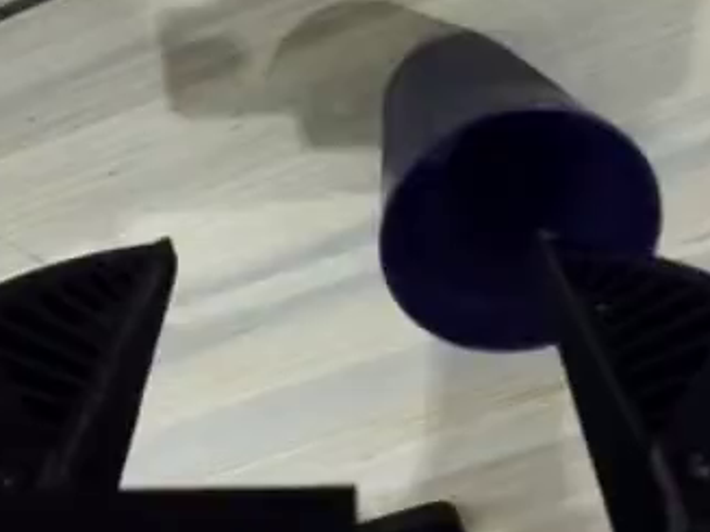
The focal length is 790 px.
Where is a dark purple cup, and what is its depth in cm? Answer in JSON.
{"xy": [511, 170], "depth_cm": 29.3}
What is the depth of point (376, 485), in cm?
39.4
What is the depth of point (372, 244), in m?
0.331
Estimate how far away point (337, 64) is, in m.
0.295
